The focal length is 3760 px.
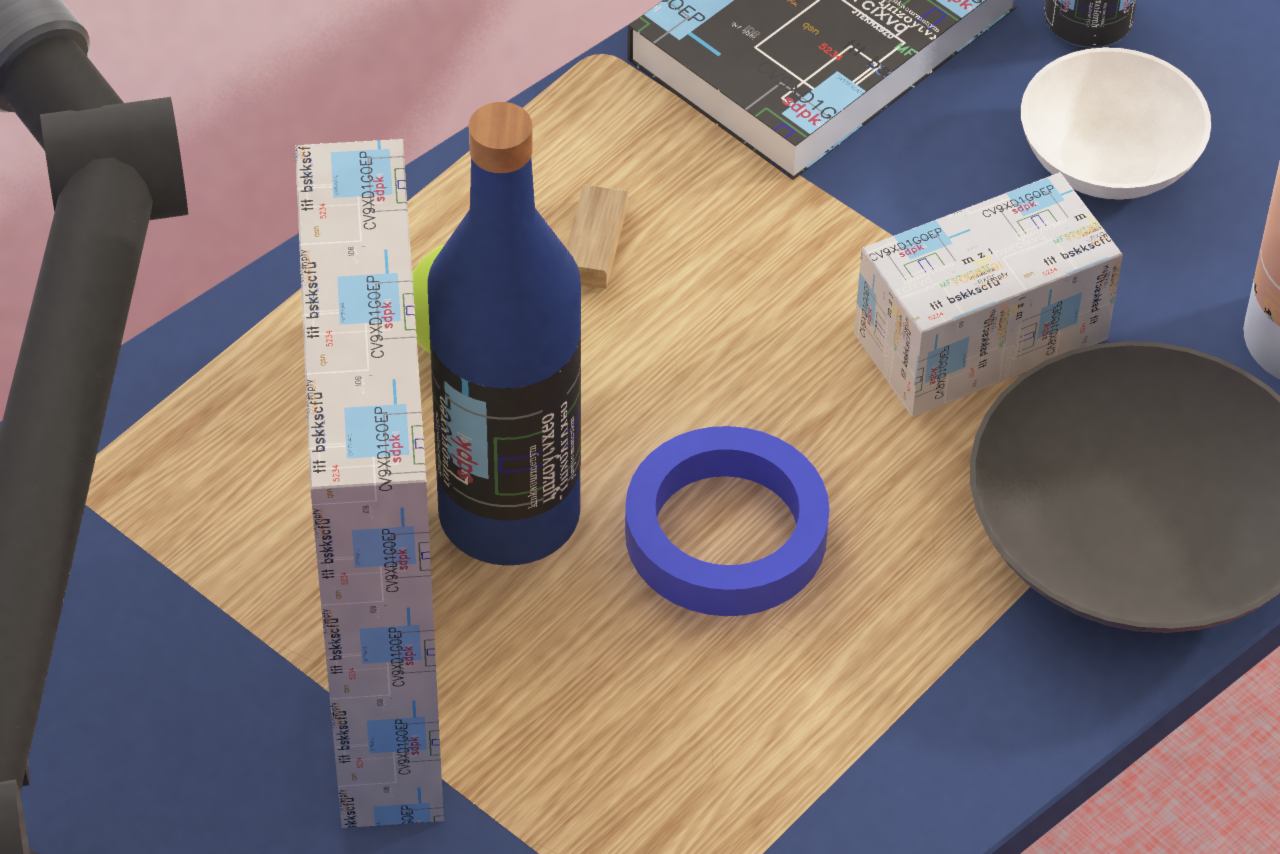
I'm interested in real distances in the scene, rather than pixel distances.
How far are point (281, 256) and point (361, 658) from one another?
16.10 inches

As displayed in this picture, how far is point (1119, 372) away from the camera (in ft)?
6.665

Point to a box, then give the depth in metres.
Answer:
(369, 480), 1.662 metres

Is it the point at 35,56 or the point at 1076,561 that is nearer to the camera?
the point at 35,56

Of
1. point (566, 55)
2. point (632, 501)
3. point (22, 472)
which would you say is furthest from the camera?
point (566, 55)

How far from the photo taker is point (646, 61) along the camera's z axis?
2199 millimetres

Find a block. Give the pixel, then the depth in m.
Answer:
(597,232), 2.107 m

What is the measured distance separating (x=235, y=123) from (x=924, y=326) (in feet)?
2.306

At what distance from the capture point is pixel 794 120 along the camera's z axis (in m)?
2.141

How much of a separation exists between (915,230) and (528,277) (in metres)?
0.294

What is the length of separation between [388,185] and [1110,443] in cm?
47.1

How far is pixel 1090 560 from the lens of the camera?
1.986 metres

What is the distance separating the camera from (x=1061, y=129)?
217.1 centimetres

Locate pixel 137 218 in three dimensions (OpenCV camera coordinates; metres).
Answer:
(-0.242, -0.100, 1.810)

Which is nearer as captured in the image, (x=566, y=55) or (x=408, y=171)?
(x=408, y=171)

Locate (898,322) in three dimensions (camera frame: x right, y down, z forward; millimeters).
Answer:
(138, -56, 2015)

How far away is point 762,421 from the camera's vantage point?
204.5 centimetres

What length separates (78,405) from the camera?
1715mm

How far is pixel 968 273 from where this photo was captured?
2015 millimetres
